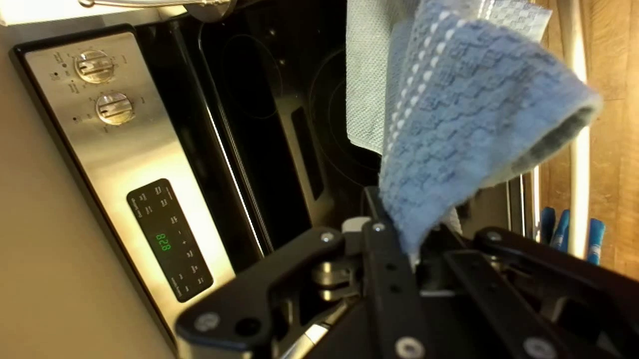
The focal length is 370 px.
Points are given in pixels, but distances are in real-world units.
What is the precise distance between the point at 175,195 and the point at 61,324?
0.295m

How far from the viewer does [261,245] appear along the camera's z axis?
34.08 inches

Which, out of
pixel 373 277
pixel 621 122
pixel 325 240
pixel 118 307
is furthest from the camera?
pixel 621 122

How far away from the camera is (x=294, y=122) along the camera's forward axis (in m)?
0.645

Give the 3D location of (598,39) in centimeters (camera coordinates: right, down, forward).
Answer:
(79.5, -40.4, 105.2)

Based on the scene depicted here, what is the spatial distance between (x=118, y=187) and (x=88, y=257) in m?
0.164

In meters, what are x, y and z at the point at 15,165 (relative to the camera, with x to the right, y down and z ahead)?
(-0.481, -0.023, 0.576)

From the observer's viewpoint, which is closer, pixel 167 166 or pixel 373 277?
pixel 373 277

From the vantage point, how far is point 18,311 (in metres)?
0.597

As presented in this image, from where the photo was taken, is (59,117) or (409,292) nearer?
(409,292)

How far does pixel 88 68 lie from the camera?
55.6cm

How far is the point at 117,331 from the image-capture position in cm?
70.6

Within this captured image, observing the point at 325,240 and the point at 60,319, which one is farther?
the point at 60,319

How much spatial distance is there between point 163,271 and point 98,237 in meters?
0.133

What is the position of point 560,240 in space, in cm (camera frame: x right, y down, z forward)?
(44.7, 11.2, 68.5)

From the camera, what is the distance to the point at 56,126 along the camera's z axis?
546 mm

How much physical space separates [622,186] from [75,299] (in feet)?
5.004

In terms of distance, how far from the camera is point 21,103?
0.568 metres

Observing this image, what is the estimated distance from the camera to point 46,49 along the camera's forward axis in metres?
0.529

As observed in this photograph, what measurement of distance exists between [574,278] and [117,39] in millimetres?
663

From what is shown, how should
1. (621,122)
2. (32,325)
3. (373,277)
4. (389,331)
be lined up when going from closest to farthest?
1. (389,331)
2. (373,277)
3. (32,325)
4. (621,122)

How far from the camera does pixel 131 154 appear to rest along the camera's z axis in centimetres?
60.6

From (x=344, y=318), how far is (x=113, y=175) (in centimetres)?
61.4
